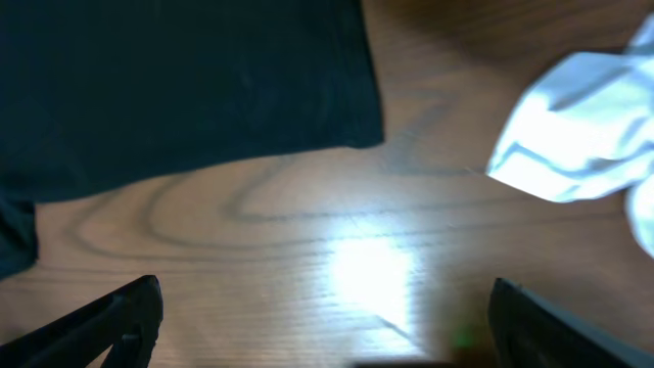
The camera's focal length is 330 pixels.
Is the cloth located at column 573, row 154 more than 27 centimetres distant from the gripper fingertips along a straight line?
Nope.

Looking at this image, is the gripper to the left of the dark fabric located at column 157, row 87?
Nope.

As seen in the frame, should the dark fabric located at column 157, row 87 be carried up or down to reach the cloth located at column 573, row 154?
Down.

